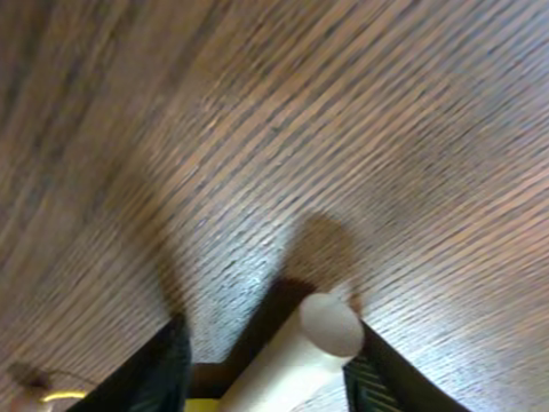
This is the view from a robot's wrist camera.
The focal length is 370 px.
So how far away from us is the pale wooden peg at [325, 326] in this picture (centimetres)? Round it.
Close to 8 cm.
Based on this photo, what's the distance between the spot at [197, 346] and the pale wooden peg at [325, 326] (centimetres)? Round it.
Straight line: 4 cm.
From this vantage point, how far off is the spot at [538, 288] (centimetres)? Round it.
Around 8 cm.
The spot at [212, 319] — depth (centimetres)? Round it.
Looks like 9 cm.
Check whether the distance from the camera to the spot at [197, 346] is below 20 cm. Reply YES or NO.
YES
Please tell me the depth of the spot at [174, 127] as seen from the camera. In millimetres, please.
About 64 mm.
